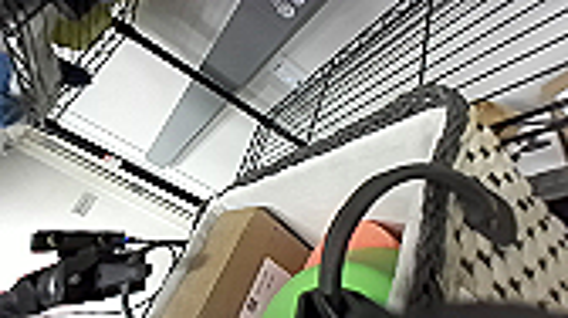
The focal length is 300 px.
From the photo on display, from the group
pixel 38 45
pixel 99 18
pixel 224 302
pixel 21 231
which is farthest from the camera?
pixel 21 231

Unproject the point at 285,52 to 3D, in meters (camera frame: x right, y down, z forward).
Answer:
(0.024, -0.268, 0.724)

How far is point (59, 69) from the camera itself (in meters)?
0.563

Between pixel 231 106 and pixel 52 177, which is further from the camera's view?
pixel 52 177

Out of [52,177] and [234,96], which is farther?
[52,177]

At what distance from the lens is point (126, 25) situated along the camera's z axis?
73.8 centimetres

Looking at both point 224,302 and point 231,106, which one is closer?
point 224,302

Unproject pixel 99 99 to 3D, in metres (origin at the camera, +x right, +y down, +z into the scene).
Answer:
(-0.726, -0.255, 1.213)

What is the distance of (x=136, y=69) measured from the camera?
0.963 metres

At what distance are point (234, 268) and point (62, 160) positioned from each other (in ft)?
9.036

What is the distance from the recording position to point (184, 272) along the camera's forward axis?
34.5 centimetres

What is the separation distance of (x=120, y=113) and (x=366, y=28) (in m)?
1.090

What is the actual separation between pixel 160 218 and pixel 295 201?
272.2cm

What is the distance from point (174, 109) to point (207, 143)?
0.214 metres

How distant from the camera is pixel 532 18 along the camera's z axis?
1.561 feet

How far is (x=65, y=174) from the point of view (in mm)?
2521

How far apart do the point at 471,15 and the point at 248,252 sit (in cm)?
56.5

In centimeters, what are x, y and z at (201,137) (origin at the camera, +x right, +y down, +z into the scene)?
(-30.6, -10.1, 121.2)

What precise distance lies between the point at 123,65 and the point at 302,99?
0.615 meters

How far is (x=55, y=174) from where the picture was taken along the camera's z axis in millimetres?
2493

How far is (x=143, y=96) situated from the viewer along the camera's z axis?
1.085 m

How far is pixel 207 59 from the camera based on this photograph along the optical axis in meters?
0.795

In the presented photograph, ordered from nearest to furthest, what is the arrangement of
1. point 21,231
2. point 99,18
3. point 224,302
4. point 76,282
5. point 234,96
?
point 224,302 < point 76,282 < point 99,18 < point 234,96 < point 21,231
